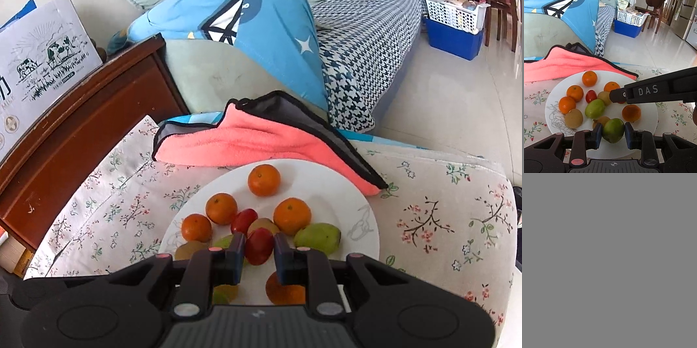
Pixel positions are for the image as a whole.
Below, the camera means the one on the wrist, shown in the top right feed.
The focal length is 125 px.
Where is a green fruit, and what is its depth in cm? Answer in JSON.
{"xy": [613, 130], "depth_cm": 13.6}
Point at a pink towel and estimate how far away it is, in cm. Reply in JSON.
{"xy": [561, 67], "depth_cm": 28.0}
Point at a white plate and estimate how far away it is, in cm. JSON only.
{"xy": [649, 113], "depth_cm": 22.6}
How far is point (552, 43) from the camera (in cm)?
33.0
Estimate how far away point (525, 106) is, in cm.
20.2
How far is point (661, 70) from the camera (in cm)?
38.4
